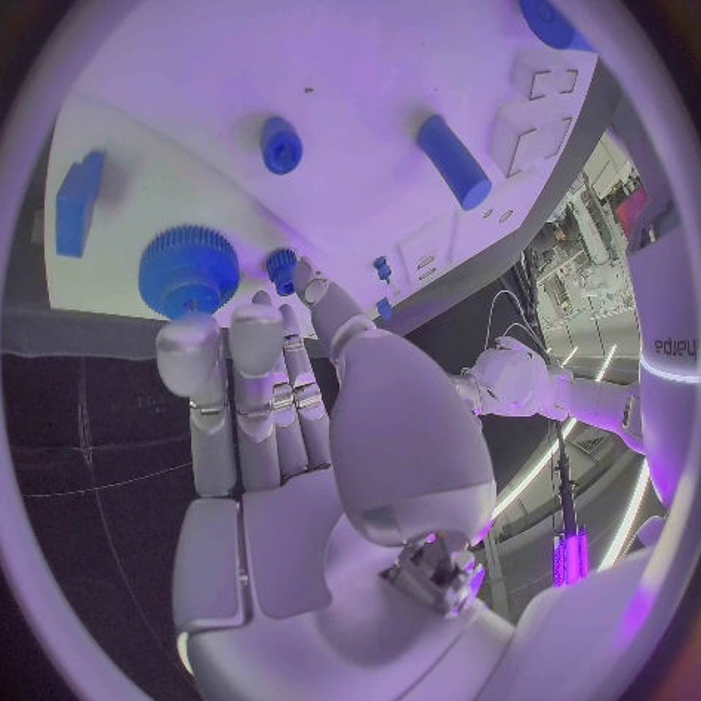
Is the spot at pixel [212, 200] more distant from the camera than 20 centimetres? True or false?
false
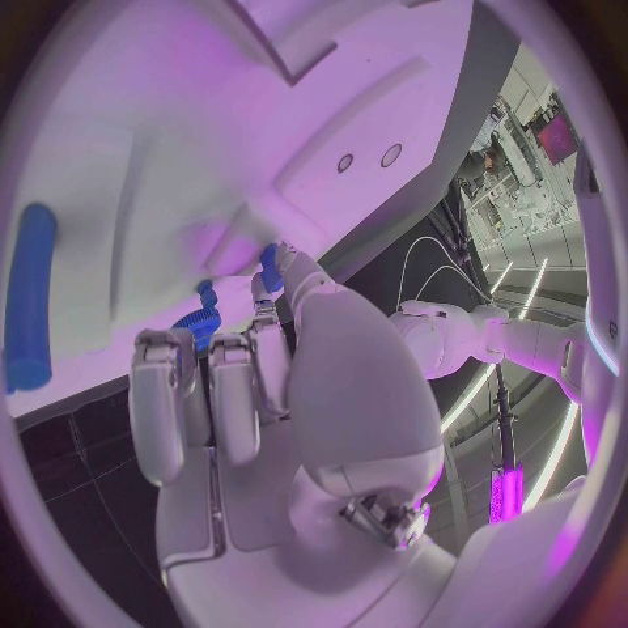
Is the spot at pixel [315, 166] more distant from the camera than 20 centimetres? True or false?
false
